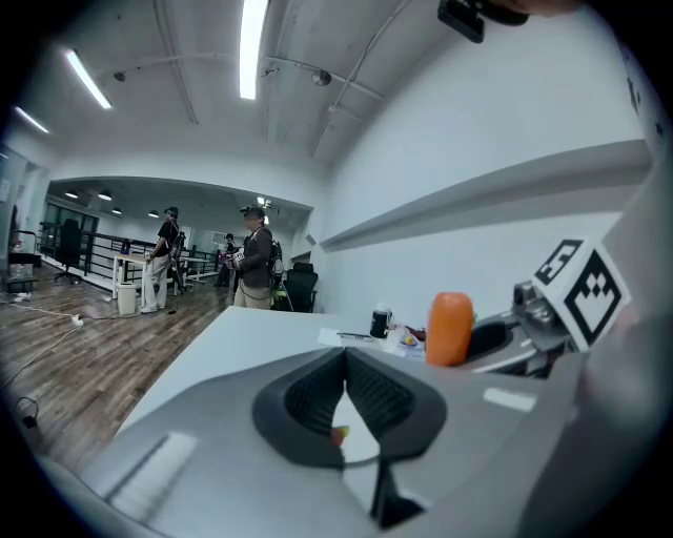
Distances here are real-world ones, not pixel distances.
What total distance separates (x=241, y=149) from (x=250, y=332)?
3.123 meters

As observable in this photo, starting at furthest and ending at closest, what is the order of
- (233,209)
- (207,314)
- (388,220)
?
(233,209)
(207,314)
(388,220)

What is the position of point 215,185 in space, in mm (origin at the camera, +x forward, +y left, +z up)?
(2002, 1989, 1348)

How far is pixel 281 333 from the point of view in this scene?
0.556 meters

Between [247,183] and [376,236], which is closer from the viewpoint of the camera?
[376,236]

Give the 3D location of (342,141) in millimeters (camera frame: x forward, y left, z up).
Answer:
(2173, -58, 2079)

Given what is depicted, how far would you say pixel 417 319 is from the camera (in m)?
0.833

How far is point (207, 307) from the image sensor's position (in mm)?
2314

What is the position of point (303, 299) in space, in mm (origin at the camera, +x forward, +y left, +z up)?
(2230, 508, -448)

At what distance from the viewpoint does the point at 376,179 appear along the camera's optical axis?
3.974ft

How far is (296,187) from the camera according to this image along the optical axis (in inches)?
99.98

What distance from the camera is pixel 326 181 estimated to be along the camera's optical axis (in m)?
2.766

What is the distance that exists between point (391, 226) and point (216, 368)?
4.223 feet

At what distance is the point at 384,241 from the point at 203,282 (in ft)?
17.157

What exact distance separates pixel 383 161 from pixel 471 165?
0.836 meters

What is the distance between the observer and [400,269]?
104.6 cm

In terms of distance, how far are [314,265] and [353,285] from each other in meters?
1.276

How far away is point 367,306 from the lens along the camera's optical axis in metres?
1.321

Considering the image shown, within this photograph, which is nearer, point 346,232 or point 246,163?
point 346,232

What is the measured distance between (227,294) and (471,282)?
4.400 meters

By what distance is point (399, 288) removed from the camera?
1.021m

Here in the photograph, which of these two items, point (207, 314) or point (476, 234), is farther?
point (207, 314)

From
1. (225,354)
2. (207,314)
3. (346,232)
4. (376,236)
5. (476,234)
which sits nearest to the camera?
(225,354)
